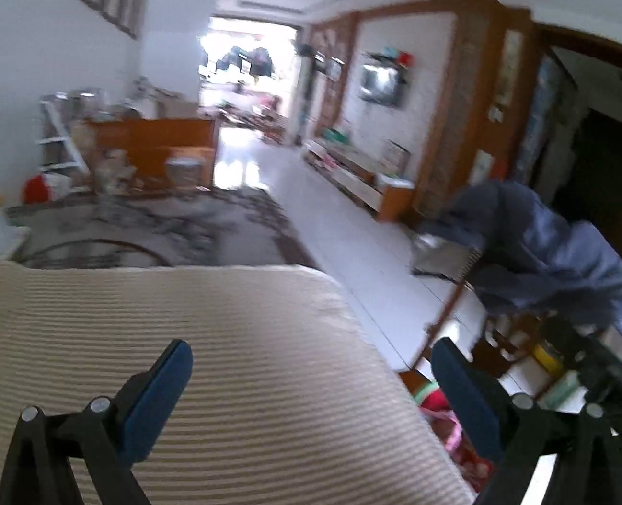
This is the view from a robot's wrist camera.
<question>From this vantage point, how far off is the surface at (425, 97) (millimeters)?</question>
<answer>2424</answer>
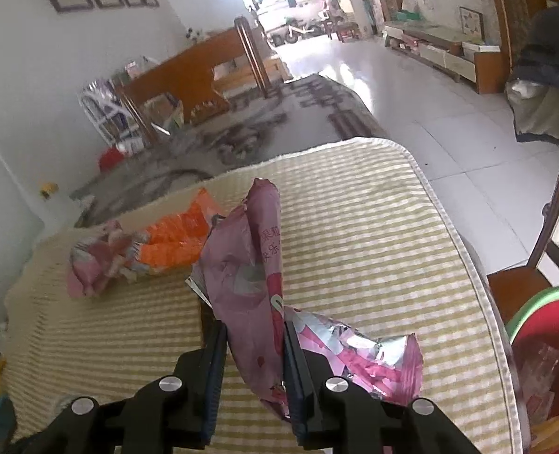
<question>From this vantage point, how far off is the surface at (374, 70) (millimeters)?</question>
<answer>2641</answer>
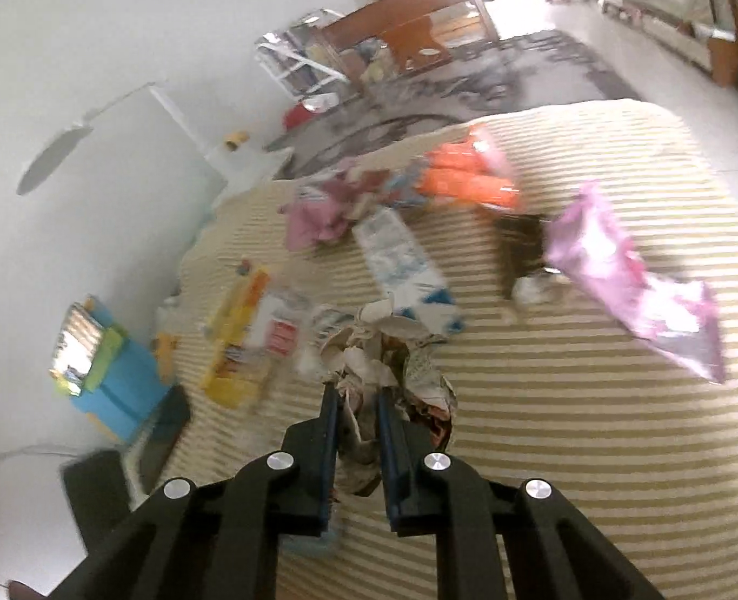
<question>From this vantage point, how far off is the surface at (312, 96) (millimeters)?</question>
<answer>1046</answer>
